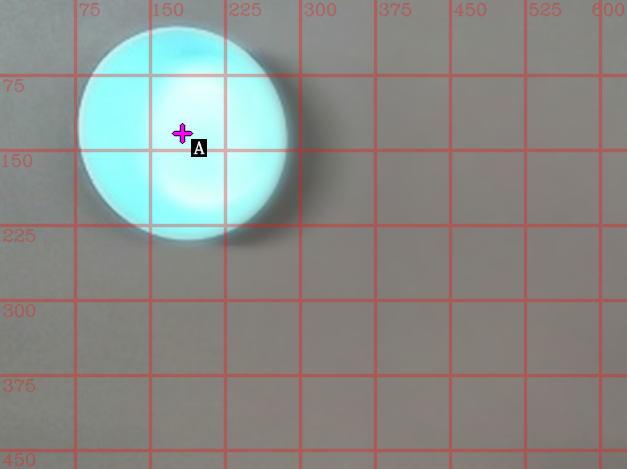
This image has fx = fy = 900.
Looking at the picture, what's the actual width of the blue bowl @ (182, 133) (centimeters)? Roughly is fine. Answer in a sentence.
I'd put it at 12 centimetres.

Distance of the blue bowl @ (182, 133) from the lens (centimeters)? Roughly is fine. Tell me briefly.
About 55 centimetres from the camera.

